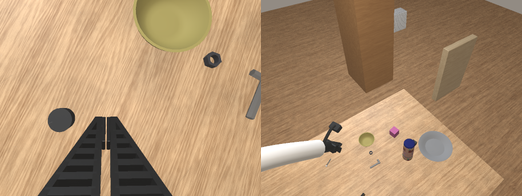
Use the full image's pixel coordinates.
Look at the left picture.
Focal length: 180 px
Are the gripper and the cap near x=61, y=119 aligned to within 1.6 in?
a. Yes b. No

b. No

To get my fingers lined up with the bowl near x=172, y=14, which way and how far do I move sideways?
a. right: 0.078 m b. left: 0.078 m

a. right: 0.078 m

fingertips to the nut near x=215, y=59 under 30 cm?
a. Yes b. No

a. Yes

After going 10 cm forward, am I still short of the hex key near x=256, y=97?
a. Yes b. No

b. No

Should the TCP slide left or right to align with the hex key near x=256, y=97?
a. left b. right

b. right

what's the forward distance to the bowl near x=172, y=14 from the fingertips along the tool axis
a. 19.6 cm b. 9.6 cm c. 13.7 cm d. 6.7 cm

c. 13.7 cm

